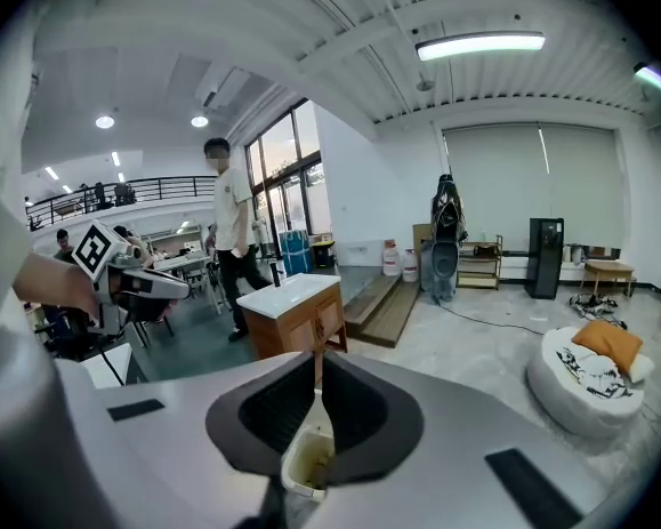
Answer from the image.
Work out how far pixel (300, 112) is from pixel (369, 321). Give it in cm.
544
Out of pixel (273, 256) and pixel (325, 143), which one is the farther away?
pixel (273, 256)
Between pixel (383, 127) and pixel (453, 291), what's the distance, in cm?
304
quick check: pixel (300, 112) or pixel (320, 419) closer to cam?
pixel (320, 419)
